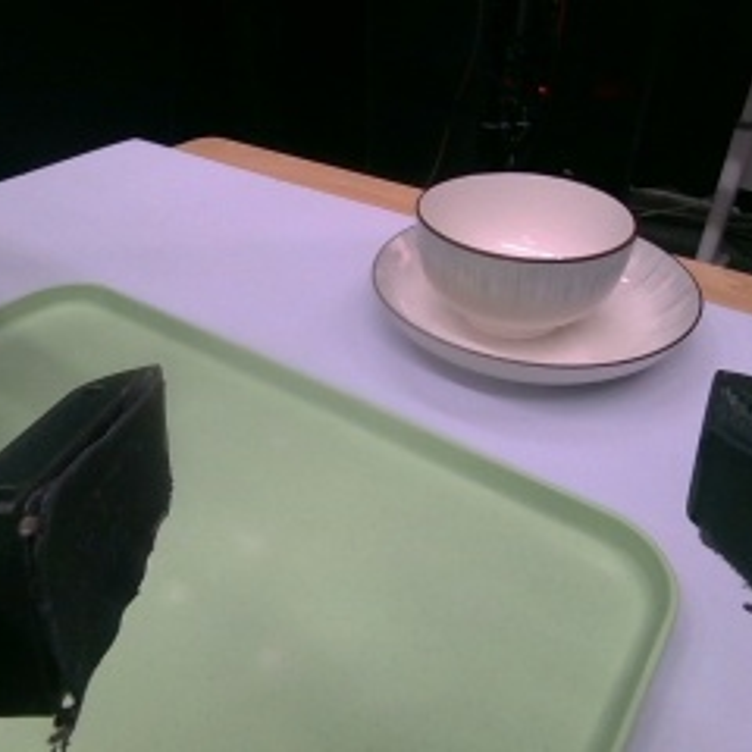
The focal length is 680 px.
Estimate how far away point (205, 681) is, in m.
0.222
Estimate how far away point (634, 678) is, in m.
0.217
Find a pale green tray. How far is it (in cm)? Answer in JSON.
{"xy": [399, 603], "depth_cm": 24.6}
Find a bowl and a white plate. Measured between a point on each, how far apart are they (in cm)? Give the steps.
Bowl: at (527, 236), depth ≈ 39.8 cm
White plate: at (615, 343), depth ≈ 36.6 cm
Difference in the image plane ≈ 7.5 cm
Depth difference = 39.8 - 36.6 = 3.2 cm
Straight-line distance = √(difference in the image plane² + depth difference²) = √(7.5² + 3.2²) = 8.2 cm
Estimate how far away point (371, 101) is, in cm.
210.3
